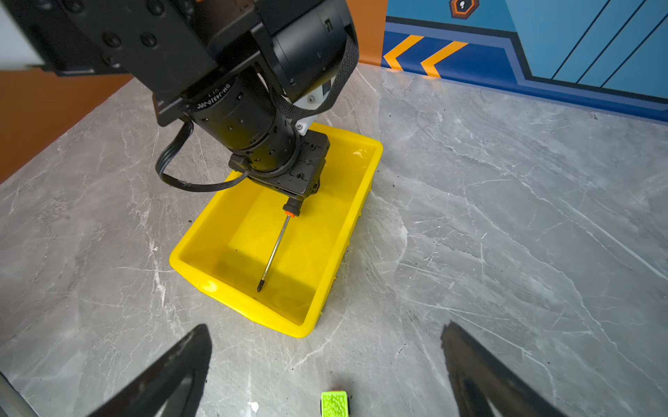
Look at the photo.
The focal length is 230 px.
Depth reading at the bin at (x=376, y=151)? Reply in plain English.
Around 0.308 meters.
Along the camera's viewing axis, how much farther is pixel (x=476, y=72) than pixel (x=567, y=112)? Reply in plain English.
That's about 0.067 meters.
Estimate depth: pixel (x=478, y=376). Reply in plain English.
It's 0.073 meters away.
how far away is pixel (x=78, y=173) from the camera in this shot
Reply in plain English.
It's about 0.449 meters away.
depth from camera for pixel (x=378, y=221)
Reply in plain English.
It's about 0.340 meters away.
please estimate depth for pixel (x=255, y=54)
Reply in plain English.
Looks like 0.142 meters.
